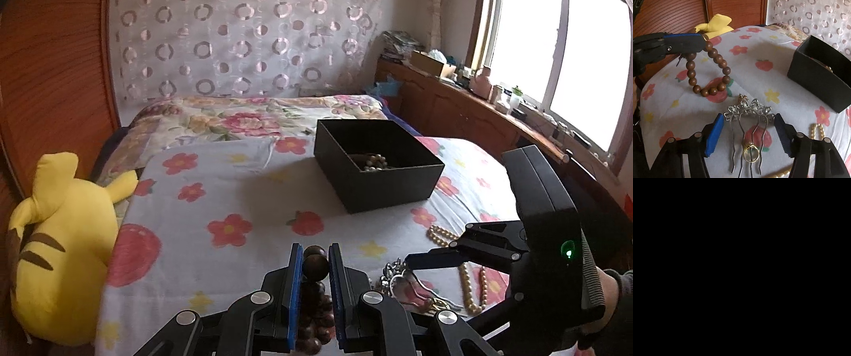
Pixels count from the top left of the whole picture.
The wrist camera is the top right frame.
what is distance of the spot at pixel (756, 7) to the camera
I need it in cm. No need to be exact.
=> 82
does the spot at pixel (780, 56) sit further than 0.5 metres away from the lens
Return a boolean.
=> False
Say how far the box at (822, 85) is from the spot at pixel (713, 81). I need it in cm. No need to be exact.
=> 18
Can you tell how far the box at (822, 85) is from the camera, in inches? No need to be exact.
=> 4
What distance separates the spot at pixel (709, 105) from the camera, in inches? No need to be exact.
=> 5
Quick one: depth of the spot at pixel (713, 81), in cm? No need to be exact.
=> 17
